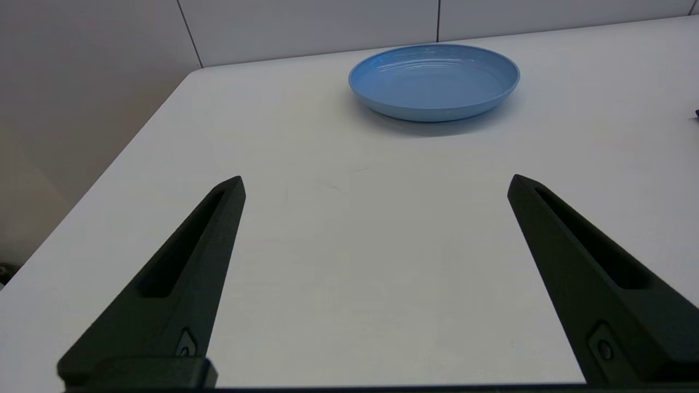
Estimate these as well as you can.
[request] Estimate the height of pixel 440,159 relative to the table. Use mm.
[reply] 0 millimeters
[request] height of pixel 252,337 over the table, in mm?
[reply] 0 millimeters
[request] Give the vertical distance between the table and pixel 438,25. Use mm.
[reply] 24 millimeters
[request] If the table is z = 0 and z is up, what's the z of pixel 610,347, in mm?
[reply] 120 millimeters
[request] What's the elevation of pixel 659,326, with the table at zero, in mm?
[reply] 131 millimeters
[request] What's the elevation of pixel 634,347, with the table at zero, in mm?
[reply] 126 millimeters
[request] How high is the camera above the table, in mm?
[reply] 196 millimeters
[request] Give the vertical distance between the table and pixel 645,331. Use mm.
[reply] 131 millimeters
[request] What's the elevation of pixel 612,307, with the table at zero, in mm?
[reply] 127 millimeters
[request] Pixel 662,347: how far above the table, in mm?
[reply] 132 millimeters
